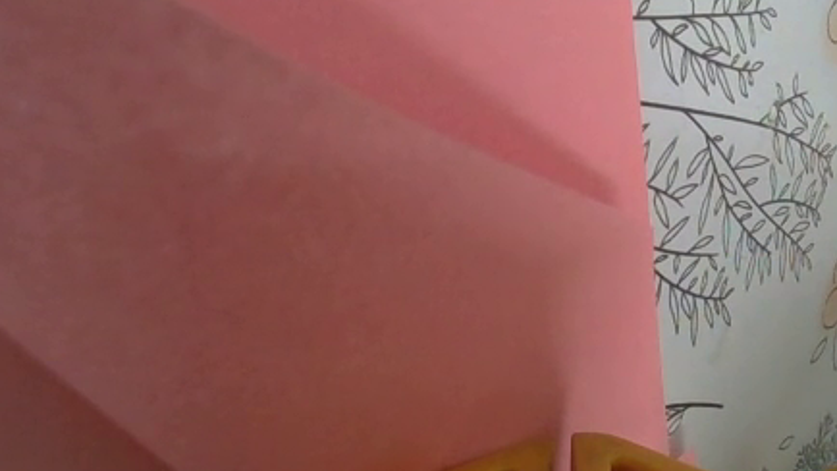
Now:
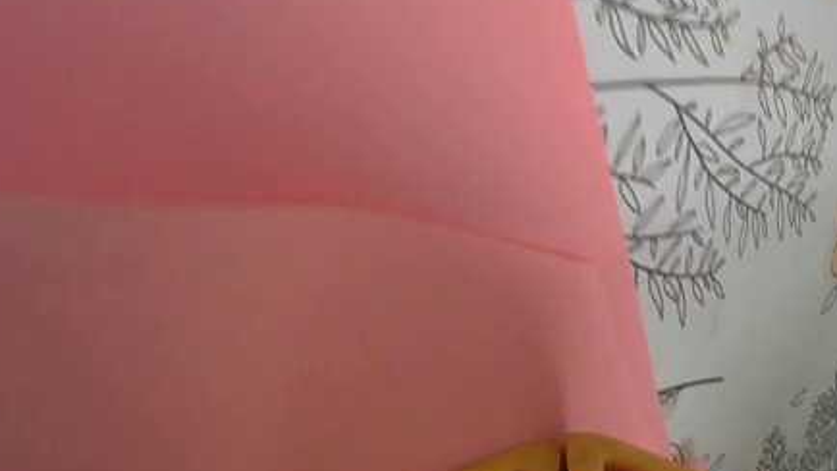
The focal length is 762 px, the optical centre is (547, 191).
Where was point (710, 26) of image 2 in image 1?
[739, 70]
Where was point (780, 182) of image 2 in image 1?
[784, 225]
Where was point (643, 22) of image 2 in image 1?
[686, 54]
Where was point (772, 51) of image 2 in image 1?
[786, 103]
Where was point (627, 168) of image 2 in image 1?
[662, 184]
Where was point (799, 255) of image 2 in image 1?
[796, 300]
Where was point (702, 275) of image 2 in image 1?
[714, 299]
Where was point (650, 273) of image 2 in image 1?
[671, 286]
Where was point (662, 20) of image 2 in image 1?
[701, 56]
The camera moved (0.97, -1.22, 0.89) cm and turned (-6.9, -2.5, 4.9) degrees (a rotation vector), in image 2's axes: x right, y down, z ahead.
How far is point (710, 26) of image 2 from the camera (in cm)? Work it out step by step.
Same point in image 1: (739, 70)
Lens distortion: small
Without the rotation = (739, 70) rotated by (6.9, 2.5, -4.9) degrees = (765, -47)
Disparity in y = -47 − 26 = -73 px
Pixels from centre = -47 − 191 = -238 px
Depth = (focal length × move down − pixels from centre × move ahead) / disparity = (762 × (-1.22) − (-238) × 0.89) / (-73) = (-929.64 − (-211.82)) / (-73) = -717.82 / (-73) = 9.8 cm
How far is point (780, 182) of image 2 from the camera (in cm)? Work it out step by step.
Same point in image 1: (784, 225)
Lens distortion: small
Without the rotation = (784, 225) rotated by (6.9, 2.5, -4.9) degrees = (820, 111)
Disparity in y = 111 − 182 = -71 px
Pixels from centre = 111 − 191 = -80 px
Depth = (focal length × move down − pixels from centre × move ahead) / disparity = (762 × (-1.22) − (-80) × 0.89) / (-71) = (-929.64 − (-71.2)) / (-71) = -858.44 / (-71) = 12.1 cm
